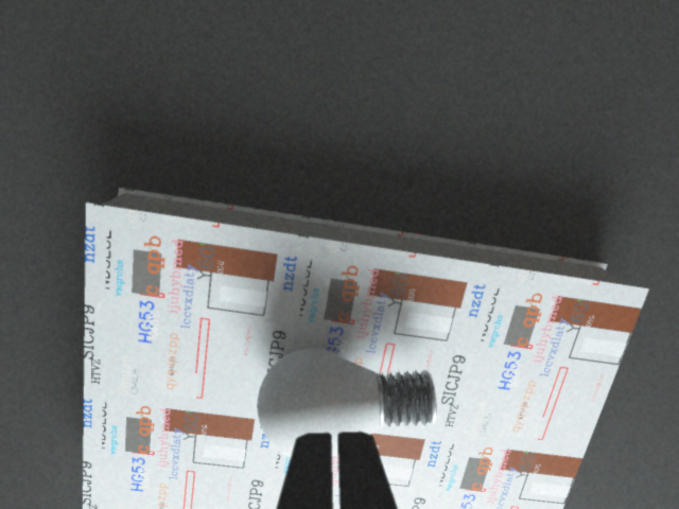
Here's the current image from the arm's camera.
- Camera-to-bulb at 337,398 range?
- 137 mm
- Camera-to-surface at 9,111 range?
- 161 mm
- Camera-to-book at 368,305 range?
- 159 mm
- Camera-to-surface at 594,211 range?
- 178 mm
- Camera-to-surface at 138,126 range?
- 164 mm
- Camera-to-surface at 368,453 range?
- 84 mm
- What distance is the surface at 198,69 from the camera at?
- 159 mm
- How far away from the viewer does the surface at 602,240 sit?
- 182 mm
